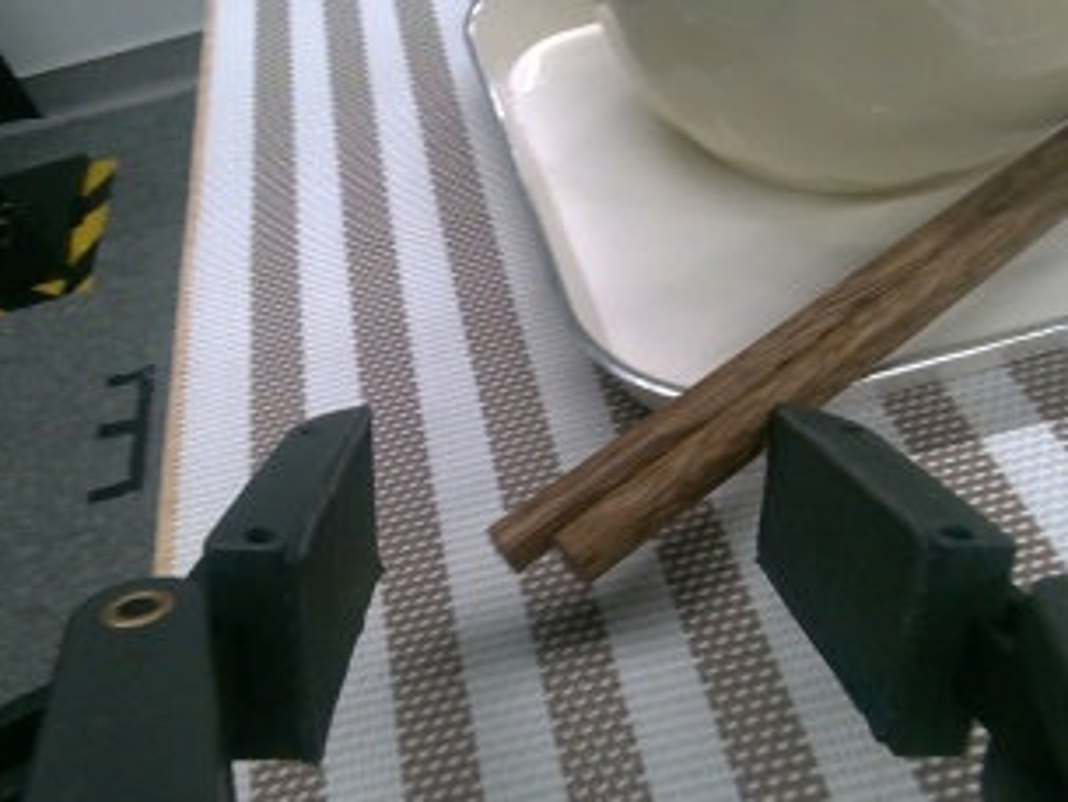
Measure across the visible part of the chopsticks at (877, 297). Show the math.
Physical size ≈ 1.1 cm
Edge pixels: (860, 272), (906, 338)
Size in the image = √((906 - 860)² + (338 - 272)²) = 80 px
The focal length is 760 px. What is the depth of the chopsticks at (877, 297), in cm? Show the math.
Distance from the camera = focal length × physical size / size in the image = 760 × 1.1 / 80 = 10.5 cm
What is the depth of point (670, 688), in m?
0.11
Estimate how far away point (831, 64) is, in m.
0.12
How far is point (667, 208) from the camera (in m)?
0.16
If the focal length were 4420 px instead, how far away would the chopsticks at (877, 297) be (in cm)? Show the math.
Distance from the camera = focal length × physical size / size in the image = 4420 × 1.1 / 80 = 60.8 cm
